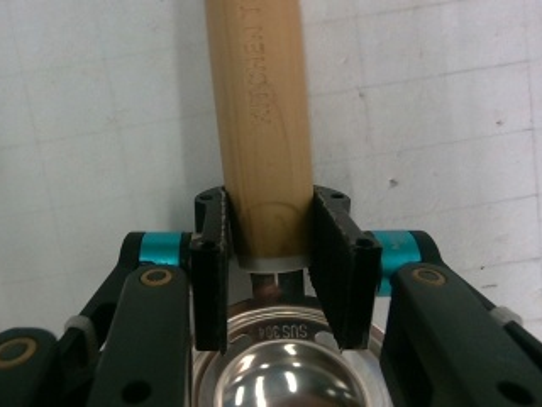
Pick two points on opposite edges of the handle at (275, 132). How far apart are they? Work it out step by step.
Real size ≈ 2.0 cm
Opposite edges: (218, 138), (309, 129)
Apparent size = √((309 - 218)² + (138 - 129)²) = 91 px
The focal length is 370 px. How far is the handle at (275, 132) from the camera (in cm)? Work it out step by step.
Distance from the camera = focal length · real size / apparent size = 370 · 2.0 / 91 = 8.1 cm
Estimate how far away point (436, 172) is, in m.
0.108
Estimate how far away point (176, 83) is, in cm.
10.4
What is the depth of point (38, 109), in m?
0.104
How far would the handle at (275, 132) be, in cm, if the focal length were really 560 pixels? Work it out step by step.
Distance from the camera = focal length · real size / apparent size = 560 · 2.0 / 91 = 12.3 cm
